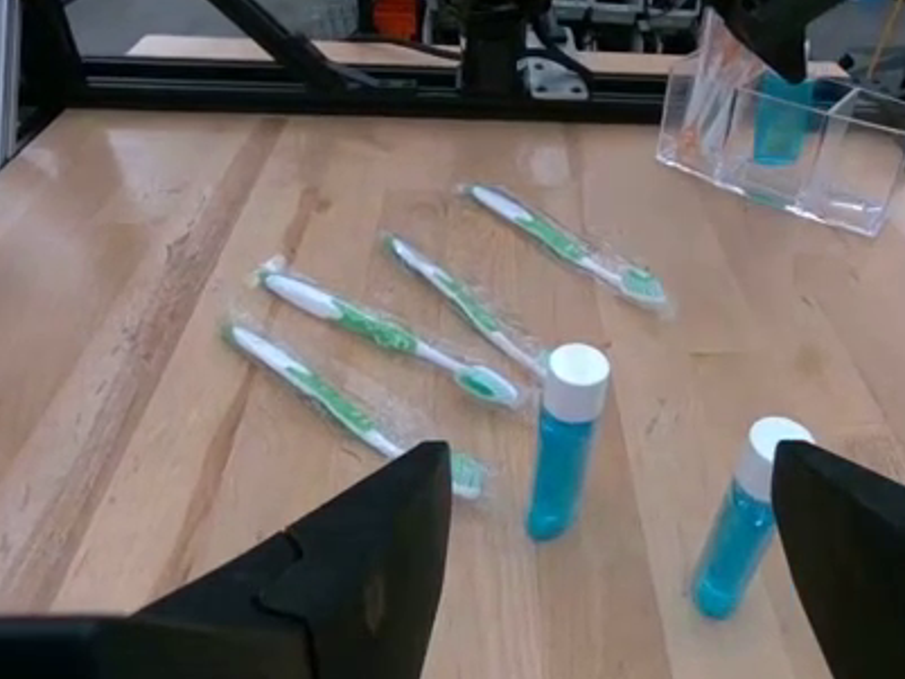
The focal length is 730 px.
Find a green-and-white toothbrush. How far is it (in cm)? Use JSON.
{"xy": [630, 280], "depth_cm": 43.5}
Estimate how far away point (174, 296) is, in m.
0.415
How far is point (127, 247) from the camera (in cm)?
44.9
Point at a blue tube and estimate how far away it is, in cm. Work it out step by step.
Position in the image: (745, 522)
Edges: (708, 542), (756, 566)
Apparent size = √((756 − 708)² + (566 − 542)²) = 54 px
Real size ≈ 1.9 cm
Distance = focal length × real size / apparent size = 730 × 1.9 / 54 = 25.7 cm
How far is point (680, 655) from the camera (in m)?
0.272
